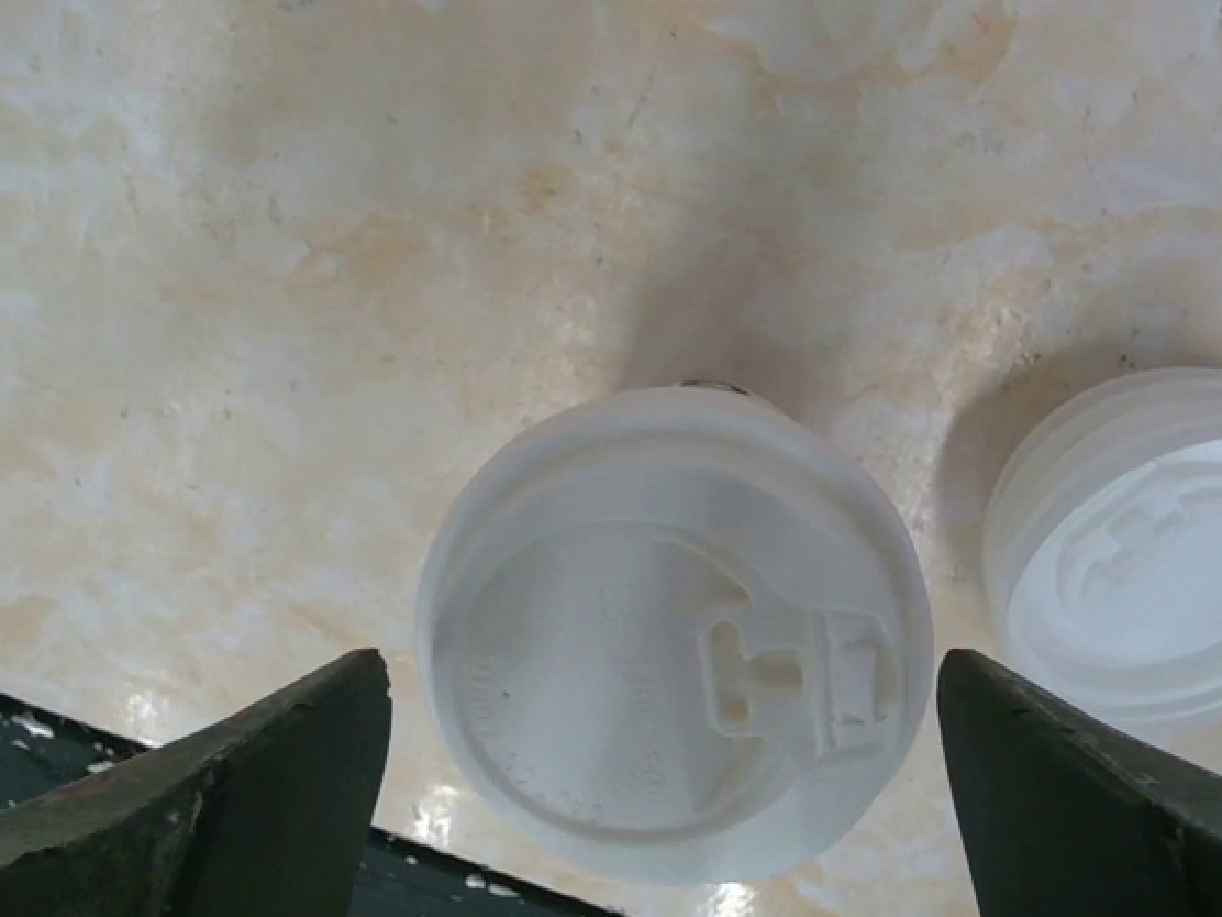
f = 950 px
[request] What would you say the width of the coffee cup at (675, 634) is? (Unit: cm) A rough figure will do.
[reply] 9 centimeters
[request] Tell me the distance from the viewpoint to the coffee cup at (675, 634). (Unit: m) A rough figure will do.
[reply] 0.15 meters
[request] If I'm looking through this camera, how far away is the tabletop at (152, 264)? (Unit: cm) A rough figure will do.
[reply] 26 centimeters
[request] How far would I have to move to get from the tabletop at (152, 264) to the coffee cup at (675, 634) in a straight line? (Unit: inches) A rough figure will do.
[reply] 8 inches
